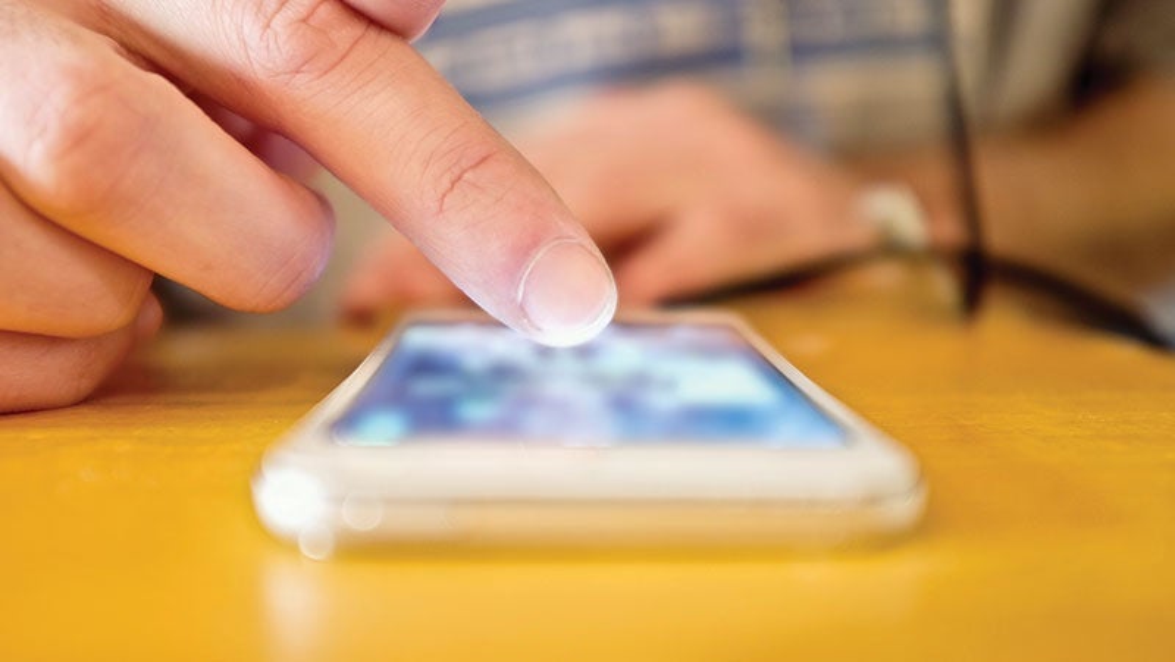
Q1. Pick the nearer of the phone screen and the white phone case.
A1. The white phone case is nearer the lens.

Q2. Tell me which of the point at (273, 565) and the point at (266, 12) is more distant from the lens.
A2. The point at (266, 12).

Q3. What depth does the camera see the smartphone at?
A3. Close to 15.2 centimetres.

